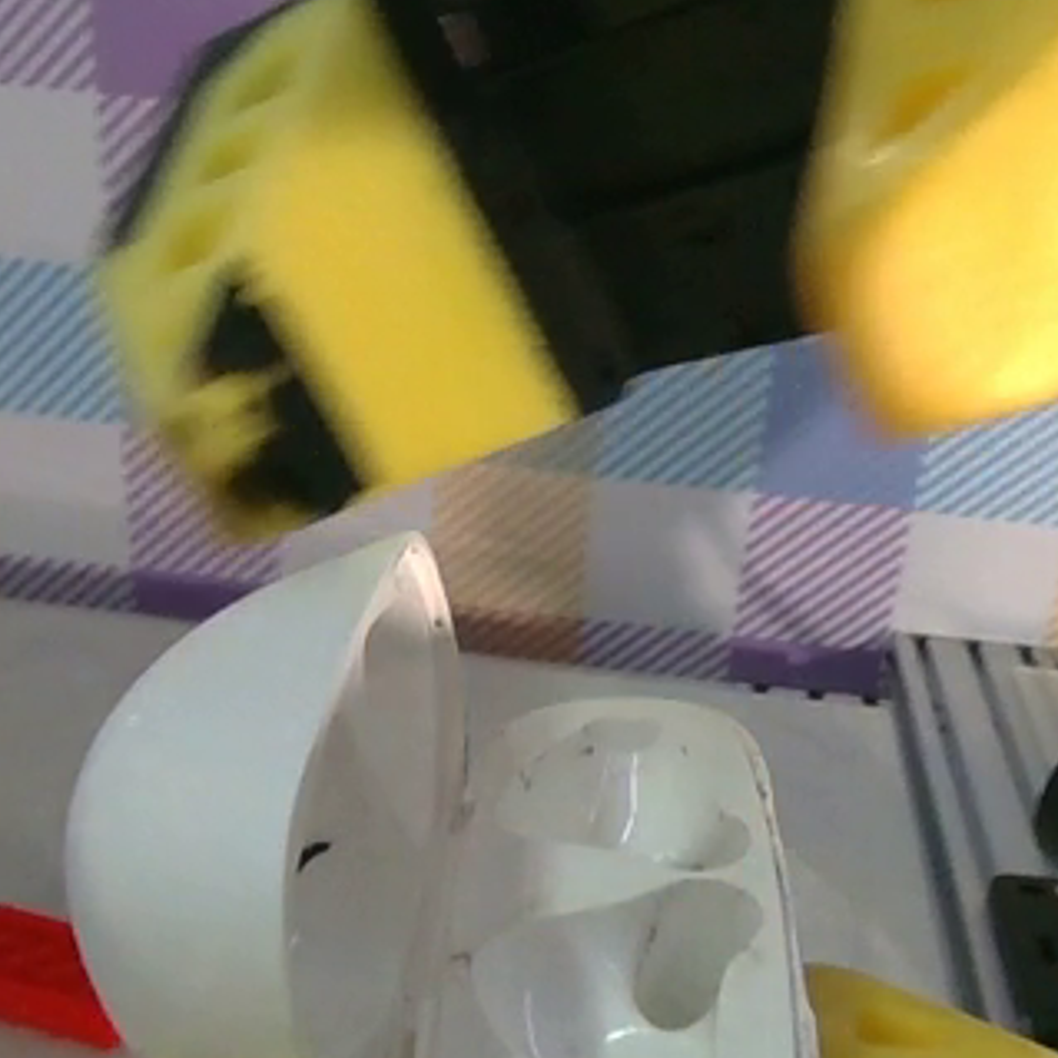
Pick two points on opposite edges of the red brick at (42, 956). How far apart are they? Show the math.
Real size ≈ 3.6 cm
Edges: (23, 1025), (54, 917)
Apparent size = √((54 − 23)² + (1025 − 917)²) = 112 px
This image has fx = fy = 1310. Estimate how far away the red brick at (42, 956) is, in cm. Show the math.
Distance = focal length × real size ÷ apparent size = 1310 × 3.6 ÷ 112 = 42.1 cm
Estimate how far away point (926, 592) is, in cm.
73.2
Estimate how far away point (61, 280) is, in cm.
68.6
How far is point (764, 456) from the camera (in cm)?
70.4
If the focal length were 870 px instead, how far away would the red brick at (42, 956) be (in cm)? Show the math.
Distance = focal length × real size ÷ apparent size = 870 × 3.6 ÷ 112 = 28.0 cm
